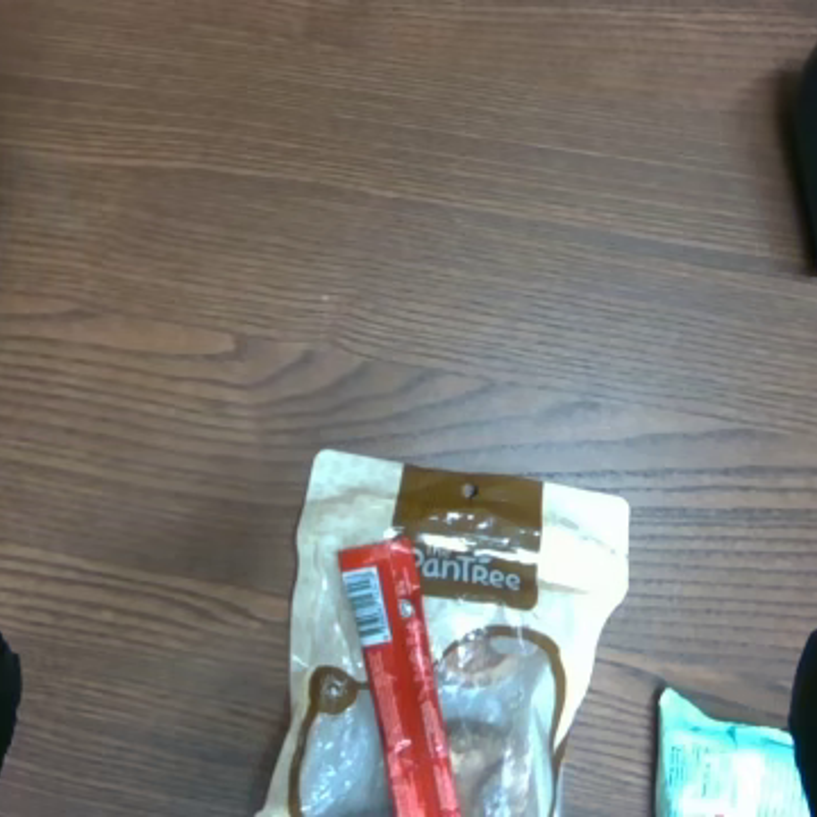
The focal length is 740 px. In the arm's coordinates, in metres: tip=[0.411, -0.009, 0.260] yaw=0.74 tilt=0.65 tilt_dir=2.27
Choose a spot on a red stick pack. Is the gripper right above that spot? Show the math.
Red stick pack: pixel (380, 568)
Spot straight below the gripper: (376, 592)
Gap right in the picture ≈ 0.002 m
Gap up in the picture ≈ 0.011 m
Picture right, in the arm's axes = (cos(yaw), sin(yaw)) = (cos(0.74), sin(0.74)) = (0.738, 0.674)
Picture up, in the arm's axes = (-sin(yaw), cos(yaw)) = (-0.674, 0.738)
Move = gap right × picture right + gap up × picture up = 0.002 × (0.738, 0.674) + 0.011 × (-0.674, 0.738) = (-0.006, 0.009) m
Target = tip + move = (0.411, -0.009) + (-0.006, 0.009) = (0.405, 0.000) m
Length of the move = √((-0.006)² + 0.009²) = 0.011 m
Lined up (within 0.02 m)? 0.011 < 0.02, so yes
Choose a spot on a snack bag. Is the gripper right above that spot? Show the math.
Snack bag: pixel (520, 541)
Spot straight below the gripper: (376, 592)
Gap right in the picture ≈ 0.067 m
Gap up in the picture ≈ 0.023 m
Picture right, in the arm's axes = (cos(yaw), sin(yaw)) = (cos(0.74), sin(0.74)) = (0.738, 0.674)
Picture up, in the arm's axes = (-sin(yaw), cos(yaw)) = (-0.674, 0.738)
Move = gap right × picture right + gap up × picture up = 0.067 × (0.738, 0.674) + 0.023 × (-0.674, 0.738) = (0.034, 0.062) m
Target = tip + move = (0.411, -0.009) + (0.034, 0.062) = (0.445, 0.053) m
Length of the move = √(0.034² + 0.062²) = 0.071 m
Lined up (within 0.02 m)? 0.071 ≥ 0.02, so no
